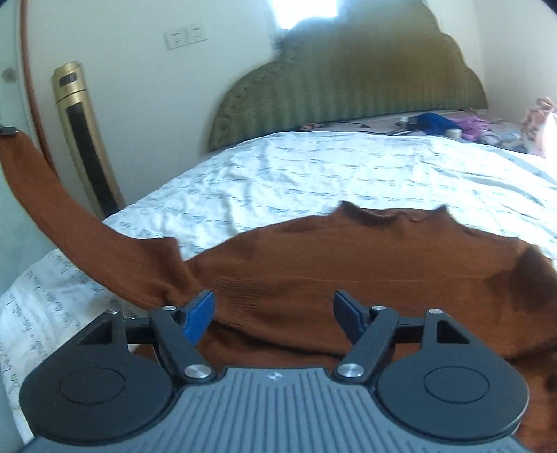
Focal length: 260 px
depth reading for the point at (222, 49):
0.902 meters
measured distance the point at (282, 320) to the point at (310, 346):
0.037 meters
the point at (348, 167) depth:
0.517 meters
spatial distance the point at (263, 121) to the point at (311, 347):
1.039 meters
